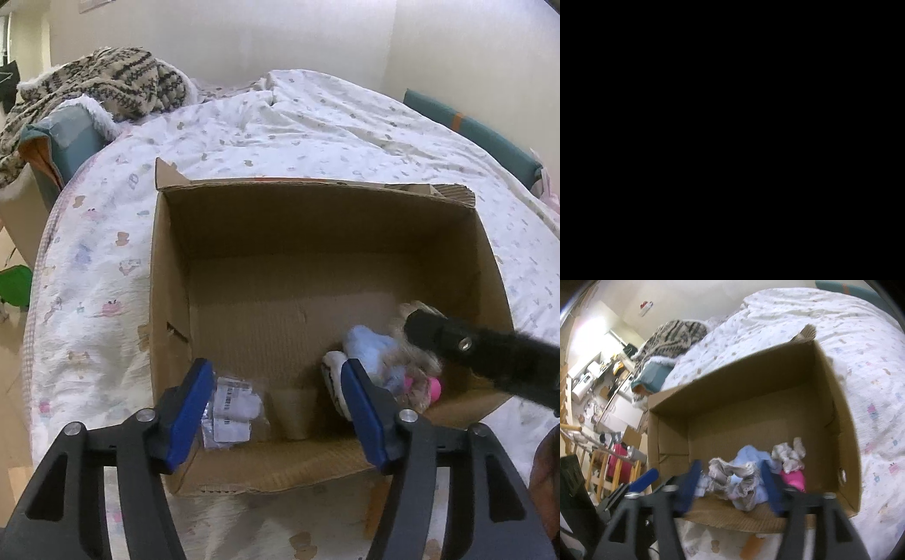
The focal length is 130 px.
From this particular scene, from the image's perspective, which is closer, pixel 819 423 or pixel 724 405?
pixel 819 423

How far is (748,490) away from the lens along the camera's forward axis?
142mm

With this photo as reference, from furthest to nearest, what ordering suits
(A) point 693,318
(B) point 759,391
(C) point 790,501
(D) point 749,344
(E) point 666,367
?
(A) point 693,318, (E) point 666,367, (D) point 749,344, (B) point 759,391, (C) point 790,501

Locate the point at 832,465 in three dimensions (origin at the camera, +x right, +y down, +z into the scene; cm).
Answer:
(14.8, 5.3, 14.8)

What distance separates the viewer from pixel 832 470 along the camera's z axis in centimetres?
14.6

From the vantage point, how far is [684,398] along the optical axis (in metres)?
0.197

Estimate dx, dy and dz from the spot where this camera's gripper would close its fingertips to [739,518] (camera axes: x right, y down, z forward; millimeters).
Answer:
(9, 72, 7)

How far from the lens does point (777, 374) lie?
0.528ft

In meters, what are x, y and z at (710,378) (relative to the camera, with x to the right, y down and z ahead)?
(-0.027, -0.065, 0.160)

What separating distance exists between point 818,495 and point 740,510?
126 millimetres

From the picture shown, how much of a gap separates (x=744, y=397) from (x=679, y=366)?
47.6cm

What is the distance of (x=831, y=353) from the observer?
221 millimetres

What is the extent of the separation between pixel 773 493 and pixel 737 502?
0.094 metres

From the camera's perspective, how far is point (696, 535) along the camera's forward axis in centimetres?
19.5

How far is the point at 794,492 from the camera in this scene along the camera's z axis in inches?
2.72

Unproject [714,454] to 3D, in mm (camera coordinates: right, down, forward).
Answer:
(-32, 47, 249)

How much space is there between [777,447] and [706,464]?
0.496 feet

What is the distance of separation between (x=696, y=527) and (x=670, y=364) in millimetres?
704

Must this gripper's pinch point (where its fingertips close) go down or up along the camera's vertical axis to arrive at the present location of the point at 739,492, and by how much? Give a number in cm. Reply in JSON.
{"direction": "down", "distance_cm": 3.9}

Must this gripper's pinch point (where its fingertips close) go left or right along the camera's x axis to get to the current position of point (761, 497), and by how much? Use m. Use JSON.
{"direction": "right", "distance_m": 0.040}

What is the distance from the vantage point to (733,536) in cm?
17.1

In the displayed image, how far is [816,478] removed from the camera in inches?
6.21

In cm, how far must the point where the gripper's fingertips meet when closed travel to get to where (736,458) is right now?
5.4

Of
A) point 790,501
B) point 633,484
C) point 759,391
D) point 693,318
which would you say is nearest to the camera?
point 790,501

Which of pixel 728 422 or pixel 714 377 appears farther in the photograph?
pixel 728 422

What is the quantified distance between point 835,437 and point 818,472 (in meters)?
0.064
